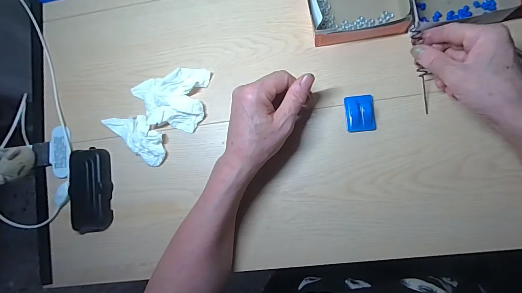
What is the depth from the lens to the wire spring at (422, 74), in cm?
36.6
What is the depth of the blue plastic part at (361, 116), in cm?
37.8
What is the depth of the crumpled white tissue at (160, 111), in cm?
41.3
